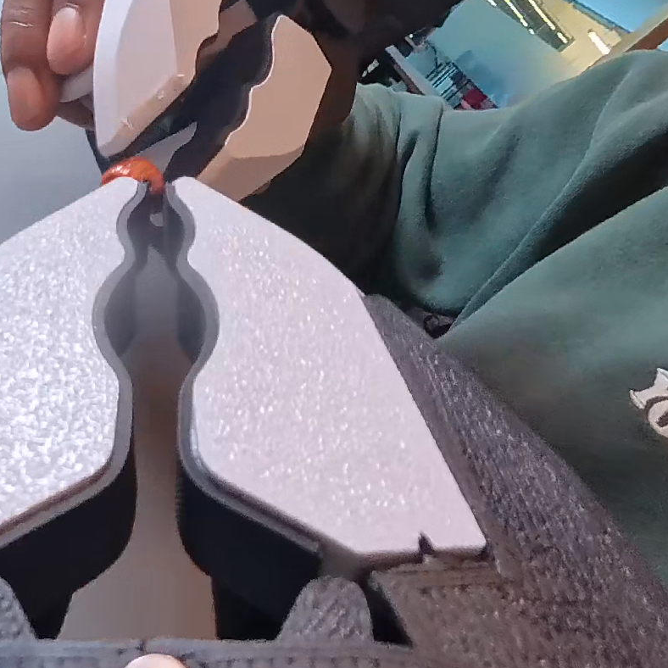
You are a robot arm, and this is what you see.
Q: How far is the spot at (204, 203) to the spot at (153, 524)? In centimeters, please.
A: about 14.2 cm
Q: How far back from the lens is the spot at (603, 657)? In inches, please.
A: about 2.7 in
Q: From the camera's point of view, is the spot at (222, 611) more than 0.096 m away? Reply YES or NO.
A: YES
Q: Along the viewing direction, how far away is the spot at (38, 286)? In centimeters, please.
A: about 8.9 cm
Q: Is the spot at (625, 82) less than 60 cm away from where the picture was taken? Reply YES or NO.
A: YES
